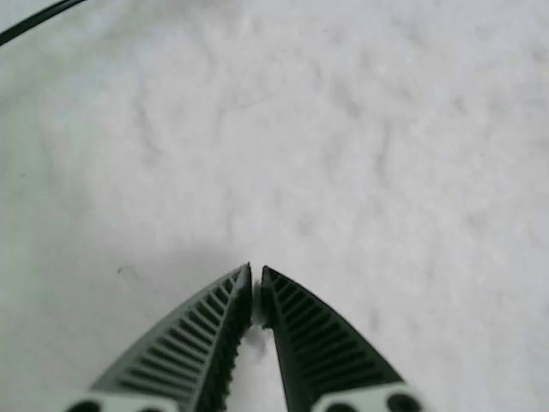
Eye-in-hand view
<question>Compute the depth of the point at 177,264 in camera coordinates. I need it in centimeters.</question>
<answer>14.0 centimetres.</answer>
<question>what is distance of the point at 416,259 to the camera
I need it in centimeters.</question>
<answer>13.9 centimetres.</answer>
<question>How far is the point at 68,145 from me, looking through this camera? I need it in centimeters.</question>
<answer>14.8 centimetres.</answer>
